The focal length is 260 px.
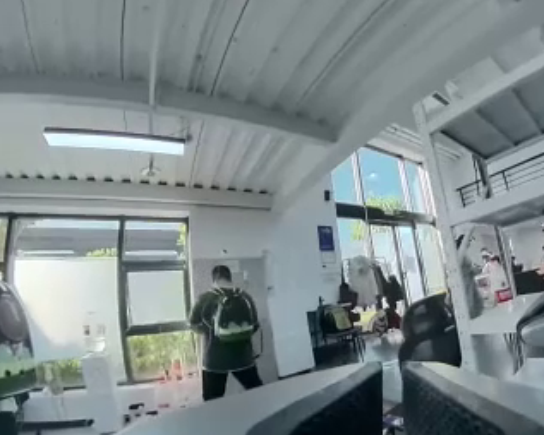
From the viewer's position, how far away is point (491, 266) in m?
0.751

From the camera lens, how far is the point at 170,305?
384.3 cm

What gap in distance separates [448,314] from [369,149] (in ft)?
18.520

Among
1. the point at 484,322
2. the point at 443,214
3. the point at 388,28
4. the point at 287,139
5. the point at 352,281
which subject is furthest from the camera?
the point at 352,281

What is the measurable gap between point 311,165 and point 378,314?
298.3 centimetres

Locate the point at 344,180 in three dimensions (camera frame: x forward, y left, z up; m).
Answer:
(5.242, -1.433, 0.784)

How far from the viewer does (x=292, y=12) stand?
1525mm

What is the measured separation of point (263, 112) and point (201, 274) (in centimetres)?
207.0

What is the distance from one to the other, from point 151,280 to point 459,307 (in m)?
3.993

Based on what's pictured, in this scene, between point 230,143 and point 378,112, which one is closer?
point 378,112

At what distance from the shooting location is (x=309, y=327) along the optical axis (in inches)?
140.13

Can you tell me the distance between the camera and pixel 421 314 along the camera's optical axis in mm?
873

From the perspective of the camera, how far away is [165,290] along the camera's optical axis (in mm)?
3893

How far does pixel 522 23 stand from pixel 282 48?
64.12 inches

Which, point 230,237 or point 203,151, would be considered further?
point 230,237

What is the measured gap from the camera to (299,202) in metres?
4.563

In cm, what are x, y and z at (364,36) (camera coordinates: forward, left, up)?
(160.6, -54.2, 131.7)

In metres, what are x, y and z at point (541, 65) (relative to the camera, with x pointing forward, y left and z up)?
(0.480, -0.802, 0.558)

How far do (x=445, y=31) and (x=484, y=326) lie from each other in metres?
1.944

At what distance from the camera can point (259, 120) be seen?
2369 mm

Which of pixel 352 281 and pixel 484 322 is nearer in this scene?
pixel 484 322

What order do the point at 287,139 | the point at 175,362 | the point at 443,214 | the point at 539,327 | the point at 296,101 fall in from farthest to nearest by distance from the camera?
the point at 175,362, the point at 287,139, the point at 296,101, the point at 443,214, the point at 539,327

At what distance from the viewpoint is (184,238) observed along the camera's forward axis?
164.26 inches
